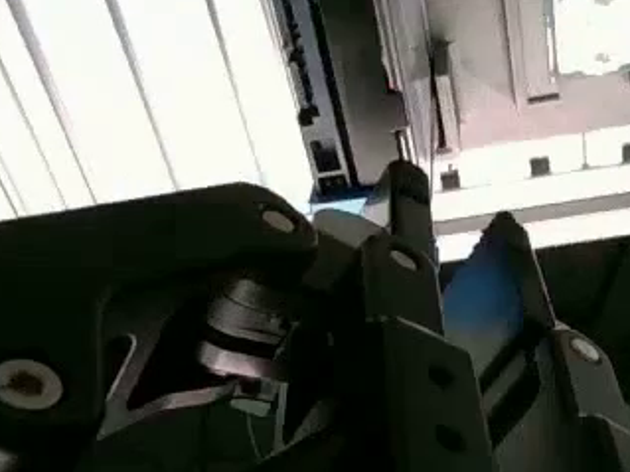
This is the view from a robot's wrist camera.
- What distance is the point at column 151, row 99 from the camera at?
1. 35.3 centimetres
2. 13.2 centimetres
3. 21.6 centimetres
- 1
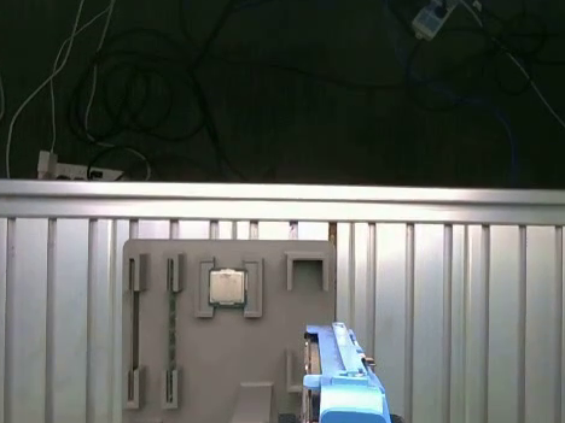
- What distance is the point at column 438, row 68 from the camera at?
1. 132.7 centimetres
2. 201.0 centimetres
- 1
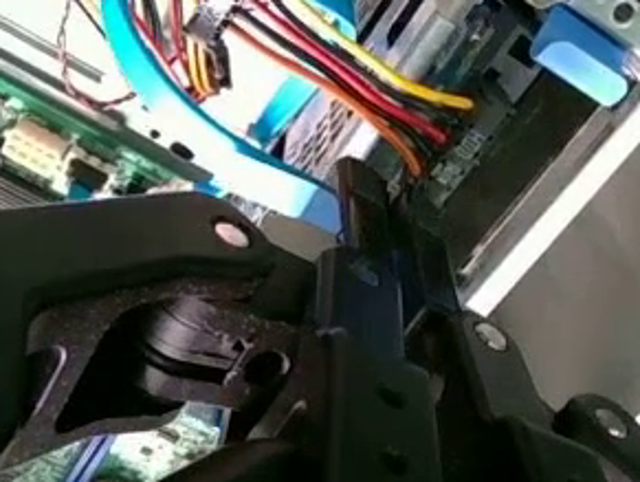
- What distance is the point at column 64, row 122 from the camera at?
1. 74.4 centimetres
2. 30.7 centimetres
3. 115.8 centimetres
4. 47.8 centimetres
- 2
